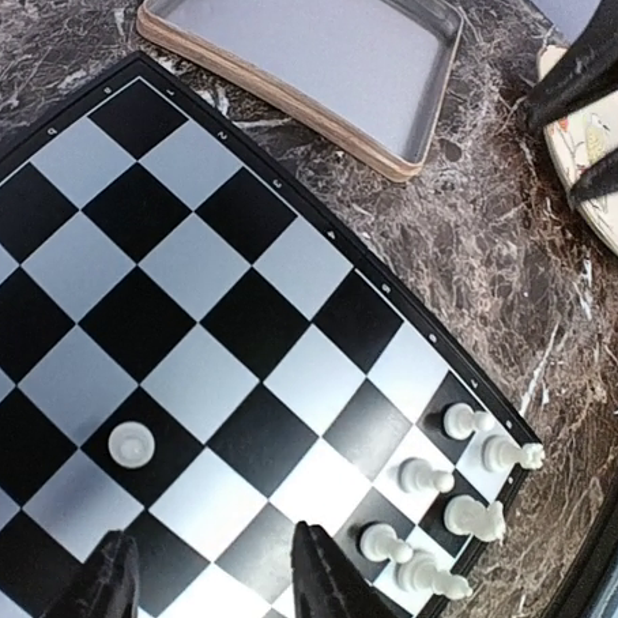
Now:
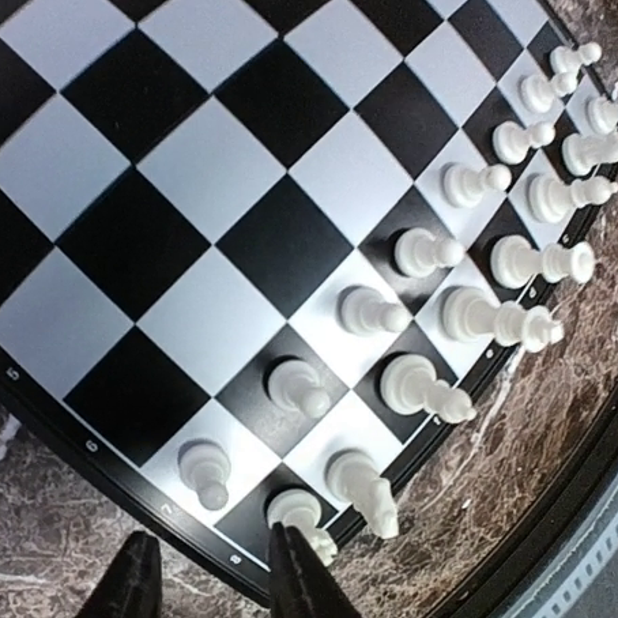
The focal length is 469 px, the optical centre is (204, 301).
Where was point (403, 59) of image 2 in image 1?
[268, 500]
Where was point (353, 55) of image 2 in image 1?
[216, 512]
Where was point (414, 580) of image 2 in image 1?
out of view
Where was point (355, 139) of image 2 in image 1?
[216, 586]
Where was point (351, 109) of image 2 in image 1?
[213, 562]
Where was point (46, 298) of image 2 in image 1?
out of view
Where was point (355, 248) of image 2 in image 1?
out of view
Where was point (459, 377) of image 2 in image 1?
out of view
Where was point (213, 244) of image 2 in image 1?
out of view
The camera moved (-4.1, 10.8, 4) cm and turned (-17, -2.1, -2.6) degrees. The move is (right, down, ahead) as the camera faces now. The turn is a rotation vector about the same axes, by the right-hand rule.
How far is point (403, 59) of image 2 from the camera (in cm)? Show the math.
Match in image 1: (268, 500)
Lens distortion: too large to triangulate
Estimated depth ≈ 13.7 cm
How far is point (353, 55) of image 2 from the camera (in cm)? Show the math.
Match in image 1: (216, 512)
Lens distortion: too large to triangulate
Estimated depth ≈ 13.4 cm
